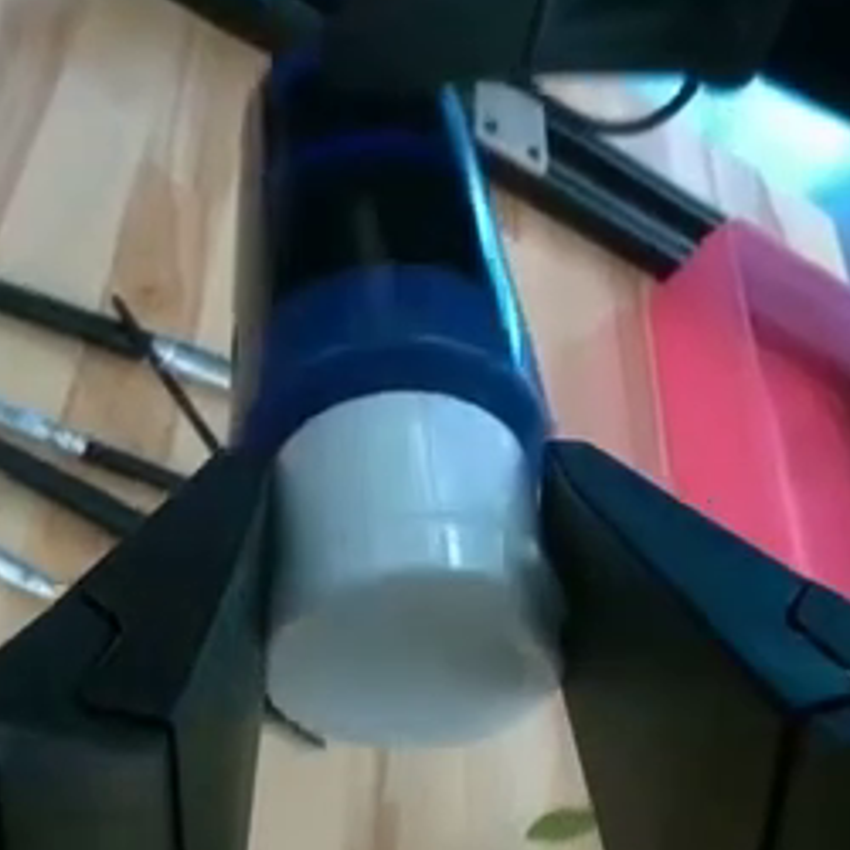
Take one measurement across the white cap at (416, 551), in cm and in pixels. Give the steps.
True span ≈ 3.1 cm
Edges: (408, 741), (424, 391)
Apparent span = √((424 - 408)² + (741 - 391)²) = 350 px
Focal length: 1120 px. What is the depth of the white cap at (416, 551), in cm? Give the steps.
Distance = focal length · true span / apparent span = 1120 · 3.1 / 350 = 9.9 cm
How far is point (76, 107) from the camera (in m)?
0.479
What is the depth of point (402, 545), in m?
0.088
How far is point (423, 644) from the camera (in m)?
0.091
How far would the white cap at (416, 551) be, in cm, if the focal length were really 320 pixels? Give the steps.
Distance = focal length · true span / apparent span = 320 · 3.1 / 350 = 2.8 cm
